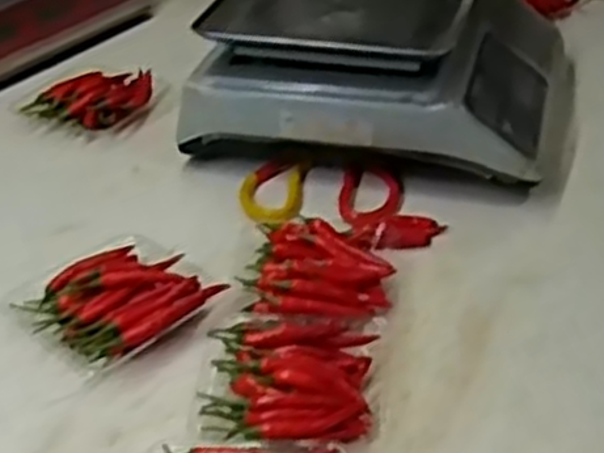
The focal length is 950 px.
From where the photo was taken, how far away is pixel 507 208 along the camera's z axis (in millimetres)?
842

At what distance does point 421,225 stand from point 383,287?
10.8 centimetres

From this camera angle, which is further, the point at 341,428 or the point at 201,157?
the point at 201,157

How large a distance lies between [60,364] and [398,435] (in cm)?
24.8

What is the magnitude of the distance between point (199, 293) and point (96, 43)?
55.2cm

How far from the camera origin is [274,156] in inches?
36.34

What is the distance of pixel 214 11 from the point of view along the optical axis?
0.953 m

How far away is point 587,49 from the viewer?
1.146 meters

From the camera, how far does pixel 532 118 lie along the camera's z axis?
2.914ft

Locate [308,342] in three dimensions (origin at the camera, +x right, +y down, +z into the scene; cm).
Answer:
(0.5, 8.3, 67.7)

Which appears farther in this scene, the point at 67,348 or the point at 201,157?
the point at 201,157

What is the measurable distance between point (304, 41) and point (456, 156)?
0.544 feet

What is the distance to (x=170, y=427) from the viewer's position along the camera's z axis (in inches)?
24.66

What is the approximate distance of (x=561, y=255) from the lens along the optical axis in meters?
0.772

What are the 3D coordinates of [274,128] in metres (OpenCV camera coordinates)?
(-0.025, -0.089, 0.869)

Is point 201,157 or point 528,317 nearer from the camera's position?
point 528,317

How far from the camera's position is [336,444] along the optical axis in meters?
0.596

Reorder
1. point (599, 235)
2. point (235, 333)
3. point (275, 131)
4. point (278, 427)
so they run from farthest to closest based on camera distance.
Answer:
point (275, 131)
point (599, 235)
point (235, 333)
point (278, 427)

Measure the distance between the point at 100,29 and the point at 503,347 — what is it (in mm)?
727

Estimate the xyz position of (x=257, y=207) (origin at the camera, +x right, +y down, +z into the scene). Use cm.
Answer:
(-3.9, -1.7, 85.4)

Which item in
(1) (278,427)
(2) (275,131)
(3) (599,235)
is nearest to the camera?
(1) (278,427)

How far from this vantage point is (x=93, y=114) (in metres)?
0.995

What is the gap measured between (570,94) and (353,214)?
1.091 ft
